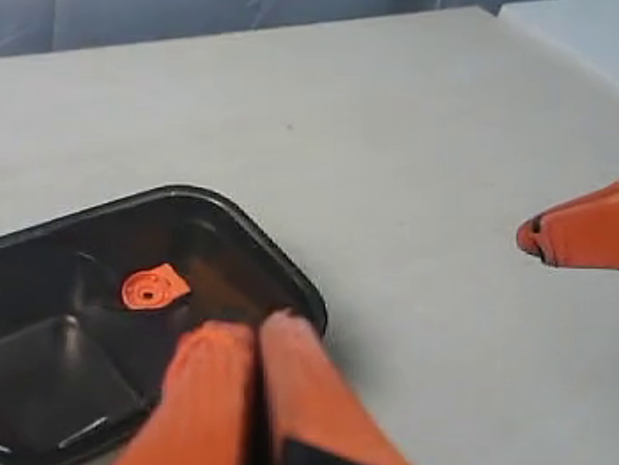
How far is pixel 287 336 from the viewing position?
0.111 metres

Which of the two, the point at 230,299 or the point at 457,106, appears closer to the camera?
the point at 230,299

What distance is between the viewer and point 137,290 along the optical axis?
19.46 inches

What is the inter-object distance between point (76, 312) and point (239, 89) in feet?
1.153

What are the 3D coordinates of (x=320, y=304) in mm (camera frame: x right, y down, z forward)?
(7, 43, 529)

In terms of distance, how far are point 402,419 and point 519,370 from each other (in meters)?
0.108

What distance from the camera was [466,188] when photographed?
79.0 cm

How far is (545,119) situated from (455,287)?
337mm

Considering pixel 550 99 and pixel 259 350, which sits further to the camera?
pixel 550 99

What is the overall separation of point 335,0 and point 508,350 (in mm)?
598

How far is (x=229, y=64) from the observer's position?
2.860ft

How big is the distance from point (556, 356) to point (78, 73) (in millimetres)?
475

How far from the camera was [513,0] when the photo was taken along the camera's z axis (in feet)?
4.199

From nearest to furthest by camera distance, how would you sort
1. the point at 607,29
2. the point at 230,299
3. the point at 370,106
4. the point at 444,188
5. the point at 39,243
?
the point at 39,243 < the point at 230,299 < the point at 444,188 < the point at 370,106 < the point at 607,29

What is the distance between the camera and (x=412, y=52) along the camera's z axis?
0.998 metres

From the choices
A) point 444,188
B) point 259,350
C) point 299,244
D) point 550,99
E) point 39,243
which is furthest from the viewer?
point 550,99

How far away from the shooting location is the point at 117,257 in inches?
21.48

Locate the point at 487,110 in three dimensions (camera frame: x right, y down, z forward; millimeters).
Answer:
(186, -129, 923)

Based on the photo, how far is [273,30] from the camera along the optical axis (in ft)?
3.152

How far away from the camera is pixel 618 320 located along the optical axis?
69.1 centimetres

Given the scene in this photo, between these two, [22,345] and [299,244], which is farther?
[299,244]

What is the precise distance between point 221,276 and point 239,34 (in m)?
0.438

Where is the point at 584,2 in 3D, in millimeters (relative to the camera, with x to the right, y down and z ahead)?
(393, -330, 1260)
